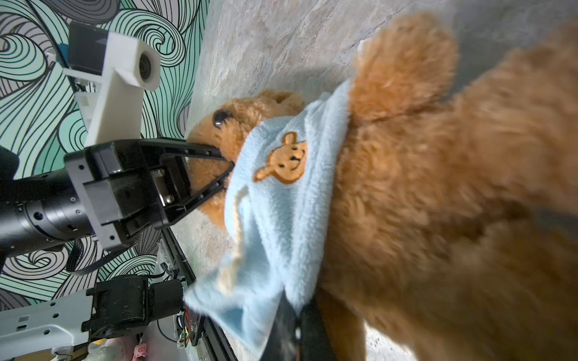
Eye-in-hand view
In this picture, how far from the camera is the spot at (327, 228)?
=> 8.4 cm
please estimate depth for the spot at (352, 165)
=> 8.2 cm
What distance separates the spot at (322, 19) from the camera?
=> 24.2 cm
How much distance separates the camera from the spot at (274, 263)?
=> 8.4 cm
Tell me the distance from the camera to the spot at (361, 102).
=> 8.2 cm
Need the closer of the spot at (335, 125) and the spot at (257, 134) to the camera.
=> the spot at (335, 125)
